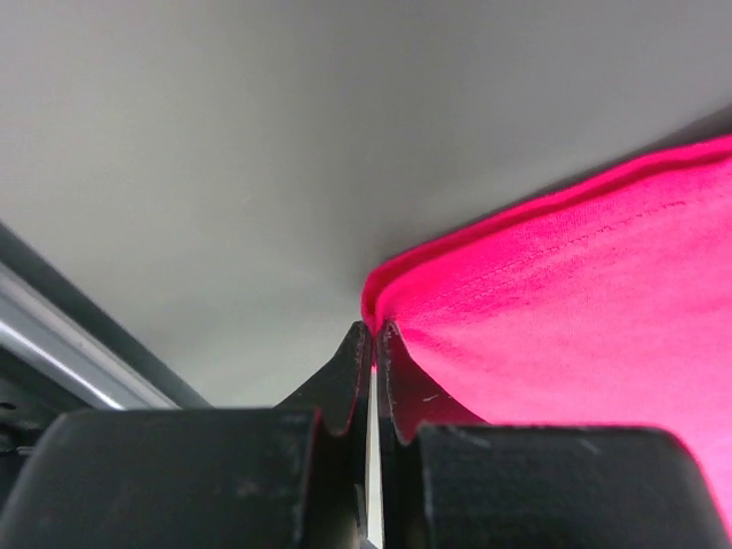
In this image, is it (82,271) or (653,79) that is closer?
(653,79)

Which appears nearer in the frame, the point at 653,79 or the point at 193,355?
the point at 653,79

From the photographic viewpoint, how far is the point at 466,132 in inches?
4.66

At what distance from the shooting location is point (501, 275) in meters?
0.146

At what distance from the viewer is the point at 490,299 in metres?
0.153

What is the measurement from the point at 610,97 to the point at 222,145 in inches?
4.00

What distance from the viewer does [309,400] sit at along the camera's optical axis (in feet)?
0.274

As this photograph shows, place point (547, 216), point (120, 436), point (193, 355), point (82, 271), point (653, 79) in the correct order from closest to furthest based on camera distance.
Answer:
1. point (120, 436)
2. point (653, 79)
3. point (547, 216)
4. point (82, 271)
5. point (193, 355)

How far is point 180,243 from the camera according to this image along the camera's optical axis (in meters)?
0.143

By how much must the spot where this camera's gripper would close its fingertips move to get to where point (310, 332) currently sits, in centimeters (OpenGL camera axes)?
(-2.5, -0.3, -2.5)

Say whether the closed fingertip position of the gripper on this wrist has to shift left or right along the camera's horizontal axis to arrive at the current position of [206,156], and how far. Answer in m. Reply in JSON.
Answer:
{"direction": "left", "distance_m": 0.046}

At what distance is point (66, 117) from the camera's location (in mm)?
114

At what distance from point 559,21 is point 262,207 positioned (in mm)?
91

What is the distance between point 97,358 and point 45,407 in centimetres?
3.5

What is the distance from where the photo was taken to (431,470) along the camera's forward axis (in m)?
0.032

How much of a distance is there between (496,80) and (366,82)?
3.2 centimetres

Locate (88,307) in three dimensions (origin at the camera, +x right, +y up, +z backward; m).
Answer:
(-0.104, -0.012, -0.163)

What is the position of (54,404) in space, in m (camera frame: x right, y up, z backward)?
(-0.137, -0.056, -0.191)

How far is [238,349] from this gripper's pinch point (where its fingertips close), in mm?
65

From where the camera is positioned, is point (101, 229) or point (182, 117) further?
point (101, 229)

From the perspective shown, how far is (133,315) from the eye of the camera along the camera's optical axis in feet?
0.546

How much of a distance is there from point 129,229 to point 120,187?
16 mm

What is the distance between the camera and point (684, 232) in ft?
0.437

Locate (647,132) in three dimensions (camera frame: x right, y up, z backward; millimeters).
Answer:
(74, 38, -118)

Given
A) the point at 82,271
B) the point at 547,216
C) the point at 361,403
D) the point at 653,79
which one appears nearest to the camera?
the point at 361,403

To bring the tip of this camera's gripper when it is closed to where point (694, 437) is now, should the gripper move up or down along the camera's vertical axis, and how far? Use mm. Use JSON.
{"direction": "down", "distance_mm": 64}

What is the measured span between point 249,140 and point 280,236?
3.3cm
